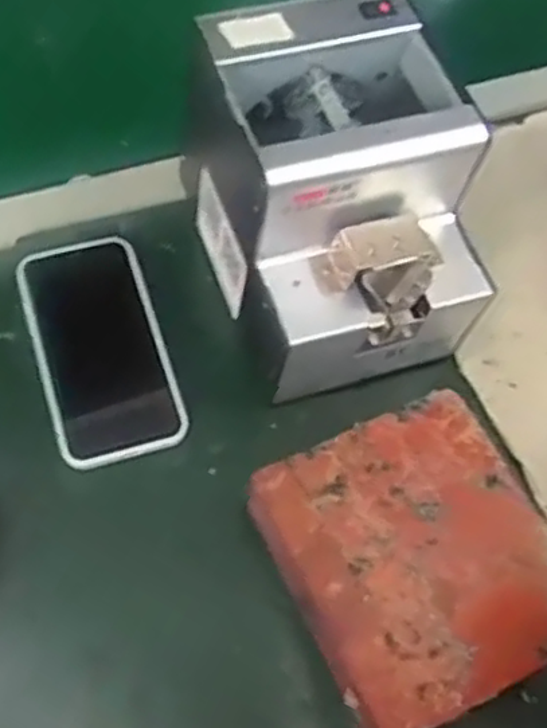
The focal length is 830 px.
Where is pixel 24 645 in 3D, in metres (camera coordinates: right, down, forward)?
(-0.126, 0.142, 0.417)

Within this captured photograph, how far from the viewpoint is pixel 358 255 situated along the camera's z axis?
0.438 m

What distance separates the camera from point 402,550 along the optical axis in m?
0.430

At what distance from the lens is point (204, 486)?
1.543 feet

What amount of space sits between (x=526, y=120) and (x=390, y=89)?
0.633ft

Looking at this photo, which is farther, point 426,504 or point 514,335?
point 514,335

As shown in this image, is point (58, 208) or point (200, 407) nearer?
point (200, 407)

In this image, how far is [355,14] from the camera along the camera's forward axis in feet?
1.484

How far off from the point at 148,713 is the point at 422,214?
0.997 feet

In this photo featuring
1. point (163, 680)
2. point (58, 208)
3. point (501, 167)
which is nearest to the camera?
point (163, 680)

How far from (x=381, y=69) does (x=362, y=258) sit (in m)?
0.120

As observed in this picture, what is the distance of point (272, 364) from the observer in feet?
1.648

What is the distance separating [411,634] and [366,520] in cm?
5.8

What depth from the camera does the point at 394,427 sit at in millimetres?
462

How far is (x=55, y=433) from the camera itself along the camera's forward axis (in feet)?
1.532

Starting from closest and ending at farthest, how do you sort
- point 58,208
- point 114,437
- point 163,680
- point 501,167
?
point 163,680
point 114,437
point 58,208
point 501,167

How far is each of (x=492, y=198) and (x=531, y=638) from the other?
30.5 cm

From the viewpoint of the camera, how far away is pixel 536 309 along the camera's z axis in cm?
55.7

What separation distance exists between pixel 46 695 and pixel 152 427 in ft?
0.489

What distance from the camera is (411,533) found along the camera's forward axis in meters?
0.434

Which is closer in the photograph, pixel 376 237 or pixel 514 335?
pixel 376 237

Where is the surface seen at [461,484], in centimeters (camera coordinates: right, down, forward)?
(9.8, 6.3, 45.2)

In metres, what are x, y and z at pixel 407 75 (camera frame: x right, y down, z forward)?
(0.074, -0.162, 0.469)
